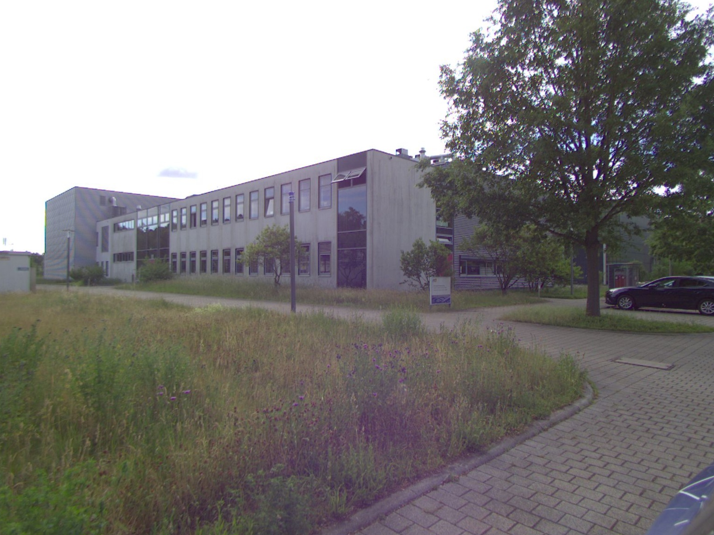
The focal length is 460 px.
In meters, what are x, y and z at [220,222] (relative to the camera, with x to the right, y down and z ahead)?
(-11.05, -3.47, 36.39)

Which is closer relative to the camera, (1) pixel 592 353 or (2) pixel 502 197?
(1) pixel 592 353

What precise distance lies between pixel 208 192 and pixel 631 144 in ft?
104

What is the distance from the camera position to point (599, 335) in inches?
457

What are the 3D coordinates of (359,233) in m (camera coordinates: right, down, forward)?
(0.08, -2.05, 28.65)

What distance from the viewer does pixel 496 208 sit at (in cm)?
1359

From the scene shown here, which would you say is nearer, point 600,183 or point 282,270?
point 600,183

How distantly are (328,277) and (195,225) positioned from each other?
17518 millimetres

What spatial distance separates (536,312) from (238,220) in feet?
82.1

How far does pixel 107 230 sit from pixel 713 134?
58.7 metres

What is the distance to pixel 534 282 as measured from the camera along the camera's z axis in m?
28.5

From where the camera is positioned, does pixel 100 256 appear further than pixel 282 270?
Yes

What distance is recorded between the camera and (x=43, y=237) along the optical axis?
2704 inches

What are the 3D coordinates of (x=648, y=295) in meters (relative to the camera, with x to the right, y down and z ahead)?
(11.80, 1.08, 19.76)

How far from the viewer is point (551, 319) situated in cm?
1374

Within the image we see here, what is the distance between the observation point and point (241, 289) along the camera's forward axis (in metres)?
26.1

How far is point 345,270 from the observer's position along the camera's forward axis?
90.9 ft

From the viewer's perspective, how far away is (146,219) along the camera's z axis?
4691 cm

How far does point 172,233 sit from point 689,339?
40.3 meters

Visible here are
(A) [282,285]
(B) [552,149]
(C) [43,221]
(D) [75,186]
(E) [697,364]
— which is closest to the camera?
(E) [697,364]

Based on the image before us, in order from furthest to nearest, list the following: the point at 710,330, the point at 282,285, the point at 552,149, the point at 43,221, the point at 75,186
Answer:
the point at 43,221, the point at 75,186, the point at 282,285, the point at 710,330, the point at 552,149

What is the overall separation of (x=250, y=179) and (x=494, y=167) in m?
22.4

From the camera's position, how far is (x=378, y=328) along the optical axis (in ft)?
31.0
